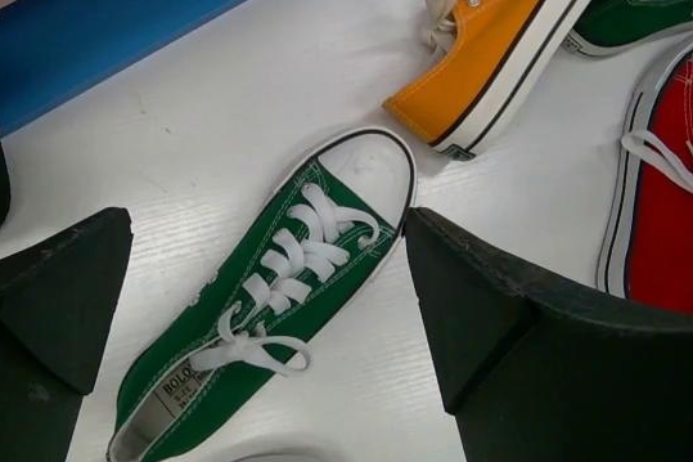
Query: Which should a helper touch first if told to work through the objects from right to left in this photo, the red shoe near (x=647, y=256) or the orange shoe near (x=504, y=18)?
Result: the red shoe
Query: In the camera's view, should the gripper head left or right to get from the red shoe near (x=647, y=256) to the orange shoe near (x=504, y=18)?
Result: left
